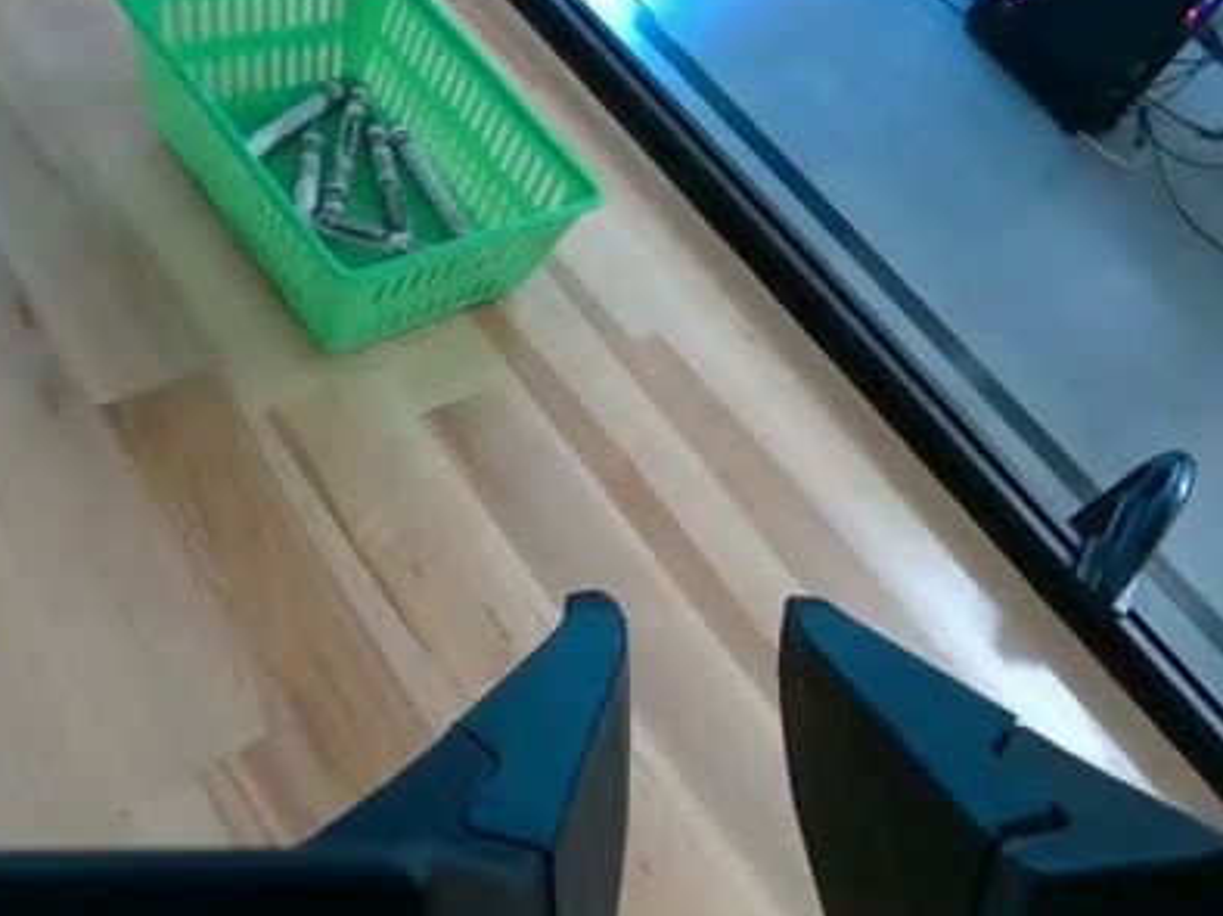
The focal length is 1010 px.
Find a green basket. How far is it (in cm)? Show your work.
Location: (256, 26)
Edges: (214, 204), (454, 26)
Apparent span = sqrt((454 - 214)^2 + (204 - 26)^2) = 299 px
Real span: about 11.6 cm
Depth = focal length * real span / apparent span = 1010 * 11.6 / 299 = 39.2 cm
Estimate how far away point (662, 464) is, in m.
0.379
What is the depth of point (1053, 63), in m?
2.641
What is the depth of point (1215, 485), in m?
2.025
